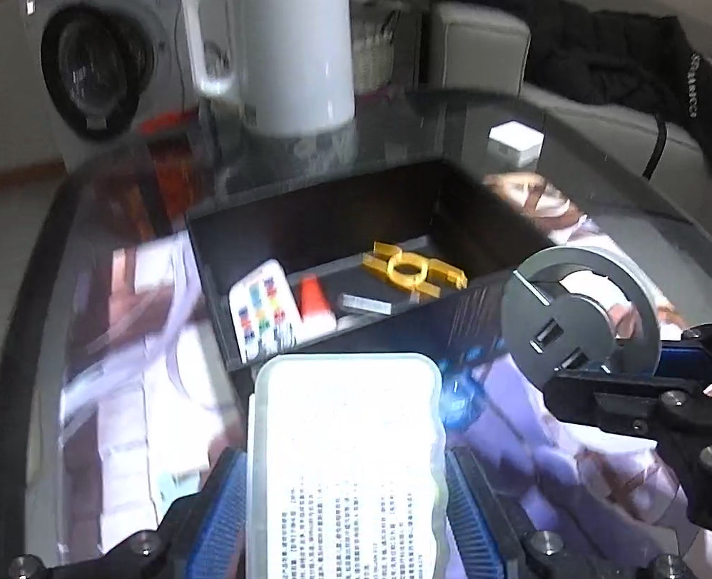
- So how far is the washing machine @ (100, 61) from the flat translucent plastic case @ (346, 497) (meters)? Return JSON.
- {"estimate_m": 1.421}
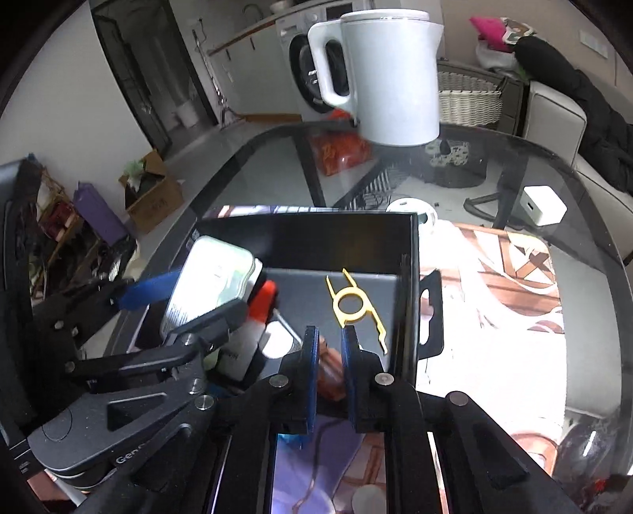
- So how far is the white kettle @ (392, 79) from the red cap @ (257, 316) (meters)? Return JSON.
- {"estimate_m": 0.334}
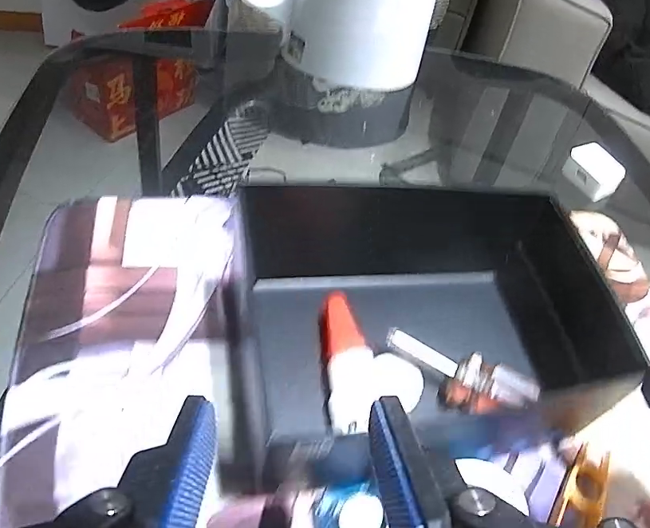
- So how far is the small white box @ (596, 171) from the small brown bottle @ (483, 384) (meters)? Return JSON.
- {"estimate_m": 0.277}
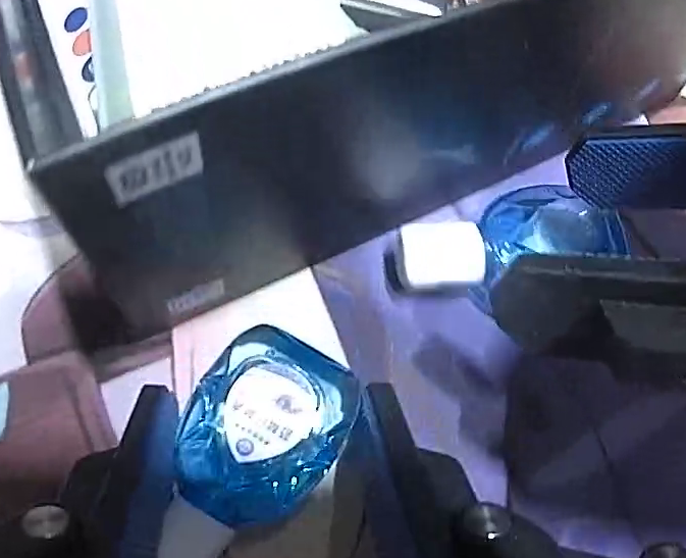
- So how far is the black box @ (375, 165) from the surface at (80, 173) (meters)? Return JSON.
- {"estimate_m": 0.055}
